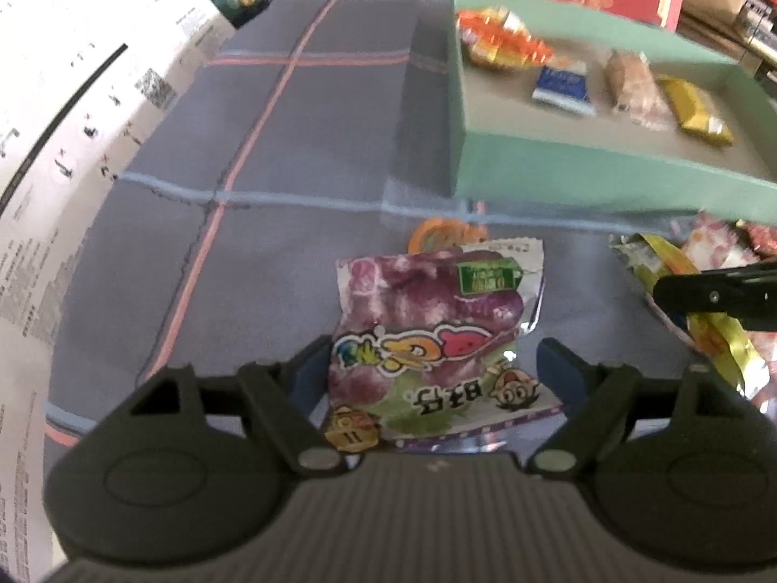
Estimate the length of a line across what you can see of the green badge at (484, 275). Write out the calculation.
Physical size ≈ 2.4 cm
Edge pixels: (459, 279), (522, 271)
Apparent size = √((522 - 459)² + (279 - 271)²) = 64 px
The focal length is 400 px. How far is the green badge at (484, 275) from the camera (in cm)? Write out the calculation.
Distance = focal length × physical size / apparent size = 400 × 2.4 / 64 = 15.0 cm
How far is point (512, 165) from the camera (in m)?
0.22
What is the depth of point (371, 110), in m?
0.29
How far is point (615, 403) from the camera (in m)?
0.07
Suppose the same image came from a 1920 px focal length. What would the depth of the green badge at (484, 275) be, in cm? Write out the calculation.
Distance = focal length × physical size / apparent size = 1920 × 2.4 / 64 = 72.0 cm
